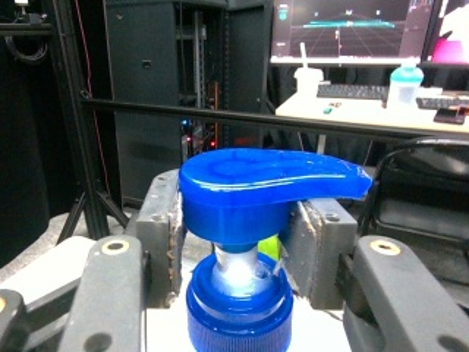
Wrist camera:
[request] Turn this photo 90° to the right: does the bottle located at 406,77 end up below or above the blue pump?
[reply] below
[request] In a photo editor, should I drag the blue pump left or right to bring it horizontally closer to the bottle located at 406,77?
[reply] right
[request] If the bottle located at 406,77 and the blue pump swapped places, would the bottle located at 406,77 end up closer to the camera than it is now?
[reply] yes
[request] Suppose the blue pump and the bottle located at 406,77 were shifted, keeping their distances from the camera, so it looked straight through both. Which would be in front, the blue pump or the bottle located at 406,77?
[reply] the blue pump
